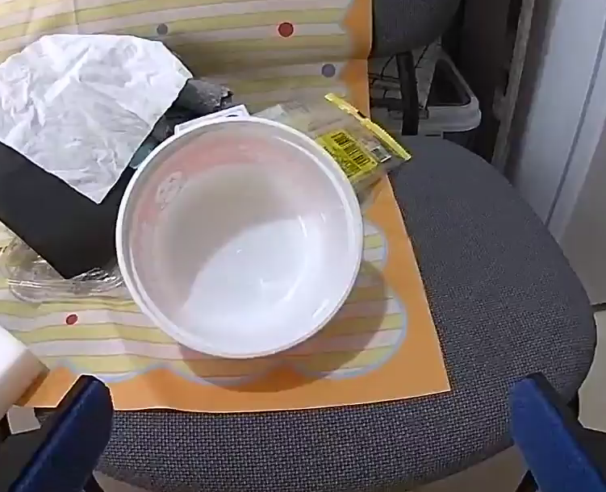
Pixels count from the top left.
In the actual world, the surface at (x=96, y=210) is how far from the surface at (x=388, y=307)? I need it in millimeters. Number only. 230
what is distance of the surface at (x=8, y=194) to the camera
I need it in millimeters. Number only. 326
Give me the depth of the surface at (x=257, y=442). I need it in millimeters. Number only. 282
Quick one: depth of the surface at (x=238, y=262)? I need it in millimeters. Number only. 356
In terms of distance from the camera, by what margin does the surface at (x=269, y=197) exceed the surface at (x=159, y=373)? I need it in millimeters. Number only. 48
